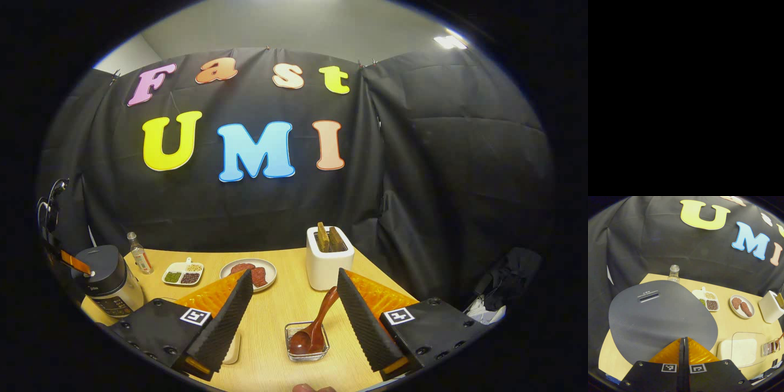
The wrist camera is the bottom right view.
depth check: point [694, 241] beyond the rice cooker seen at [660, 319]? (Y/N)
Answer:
Y
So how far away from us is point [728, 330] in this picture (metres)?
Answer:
About 0.42 metres
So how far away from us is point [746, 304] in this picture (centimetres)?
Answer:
About 57 centimetres
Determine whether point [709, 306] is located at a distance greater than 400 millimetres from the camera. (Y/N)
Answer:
Y
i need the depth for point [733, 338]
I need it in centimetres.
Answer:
About 38 centimetres
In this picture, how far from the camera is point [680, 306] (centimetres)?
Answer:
About 18 centimetres
